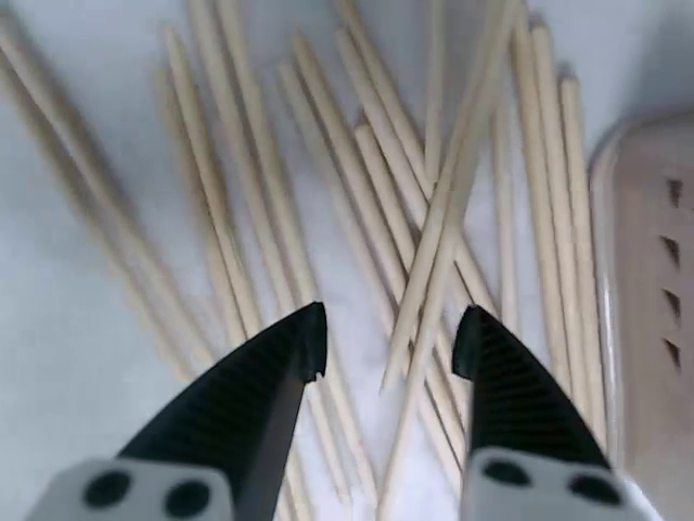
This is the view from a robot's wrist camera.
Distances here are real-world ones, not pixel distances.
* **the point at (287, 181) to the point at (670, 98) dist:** 12.8 centimetres
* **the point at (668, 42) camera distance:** 15.7 centimetres
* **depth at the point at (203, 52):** 14.6 centimetres
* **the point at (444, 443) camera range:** 19.6 centimetres
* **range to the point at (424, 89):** 15.5 centimetres
